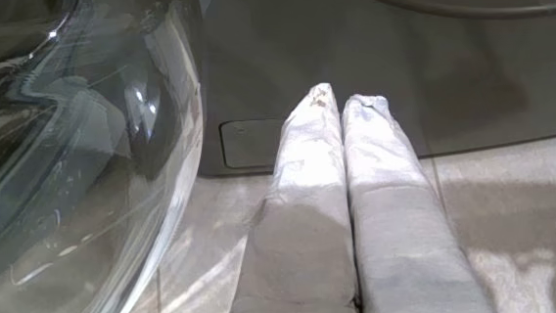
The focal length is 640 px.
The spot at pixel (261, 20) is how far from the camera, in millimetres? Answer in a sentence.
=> Measured from the camera, the spot at pixel (261, 20) is 482 millimeters away.
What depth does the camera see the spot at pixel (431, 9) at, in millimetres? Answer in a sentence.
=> Looking through the camera, the spot at pixel (431, 9) is about 496 millimeters away.
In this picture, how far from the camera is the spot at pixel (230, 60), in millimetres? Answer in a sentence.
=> The camera depth at the spot at pixel (230, 60) is 523 millimeters.
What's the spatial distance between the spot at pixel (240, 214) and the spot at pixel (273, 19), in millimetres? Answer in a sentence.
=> The spot at pixel (273, 19) lies at a distance from the spot at pixel (240, 214) of about 309 millimeters.
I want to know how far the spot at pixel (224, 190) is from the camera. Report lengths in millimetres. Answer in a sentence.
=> Along the camera's viewing axis, the spot at pixel (224, 190) is 747 millimeters out.
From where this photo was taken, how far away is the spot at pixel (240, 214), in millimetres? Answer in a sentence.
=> The distance from the camera to the spot at pixel (240, 214) is 736 millimeters.
